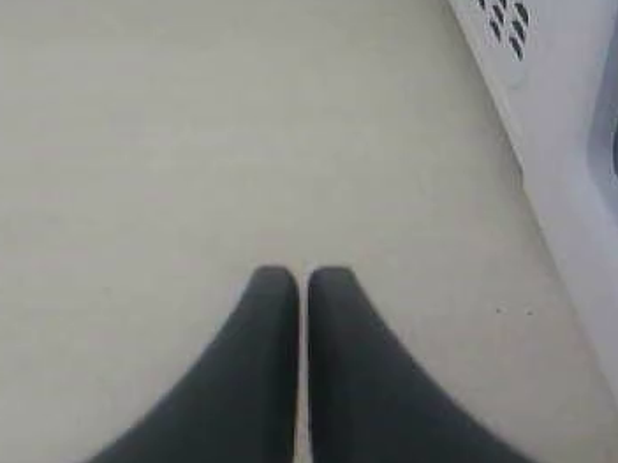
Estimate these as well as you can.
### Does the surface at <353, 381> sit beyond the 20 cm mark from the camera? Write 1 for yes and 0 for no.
0

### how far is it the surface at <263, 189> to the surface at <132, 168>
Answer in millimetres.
77 mm

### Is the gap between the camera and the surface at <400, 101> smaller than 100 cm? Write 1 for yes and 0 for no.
1

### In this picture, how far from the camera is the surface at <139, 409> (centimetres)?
35.7 cm

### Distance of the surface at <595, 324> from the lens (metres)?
0.378 m

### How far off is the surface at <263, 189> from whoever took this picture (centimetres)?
47.2 cm

